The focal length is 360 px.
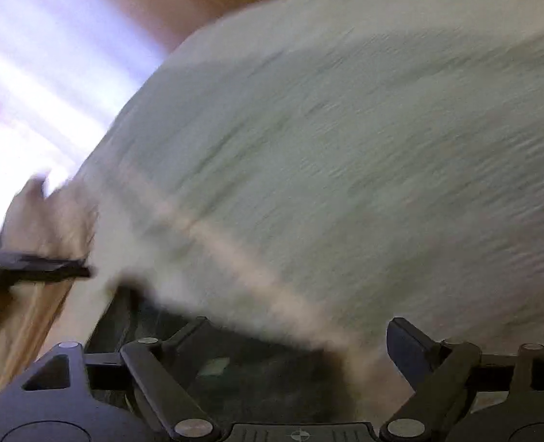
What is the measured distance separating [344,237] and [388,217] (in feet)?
0.127

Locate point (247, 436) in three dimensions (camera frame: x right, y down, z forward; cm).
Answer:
(-0.5, 3.7, 5.3)

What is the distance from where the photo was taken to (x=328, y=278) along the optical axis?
269 millimetres

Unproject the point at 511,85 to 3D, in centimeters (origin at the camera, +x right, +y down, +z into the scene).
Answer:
(20.9, -12.3, 24.6)

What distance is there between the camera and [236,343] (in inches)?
11.38

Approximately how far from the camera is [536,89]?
0.751ft

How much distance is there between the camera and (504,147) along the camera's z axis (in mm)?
227

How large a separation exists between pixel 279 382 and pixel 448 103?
0.907 ft

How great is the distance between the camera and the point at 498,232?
20.2 centimetres

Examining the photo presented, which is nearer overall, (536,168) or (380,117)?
(536,168)

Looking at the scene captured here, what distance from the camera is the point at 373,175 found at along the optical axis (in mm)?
295

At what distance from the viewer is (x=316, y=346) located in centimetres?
24.3

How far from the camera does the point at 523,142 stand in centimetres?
21.8

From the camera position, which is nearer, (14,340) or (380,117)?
(380,117)

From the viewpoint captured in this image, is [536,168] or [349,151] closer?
[536,168]

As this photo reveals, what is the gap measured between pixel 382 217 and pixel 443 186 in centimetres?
5.4

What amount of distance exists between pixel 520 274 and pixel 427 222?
80 mm

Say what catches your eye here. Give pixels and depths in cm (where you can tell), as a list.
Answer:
- bright curtained window [0, 71]
- pale bed cover [397, 154]: 29.1 cm
- dark pants [232, 369]: 27.6 cm
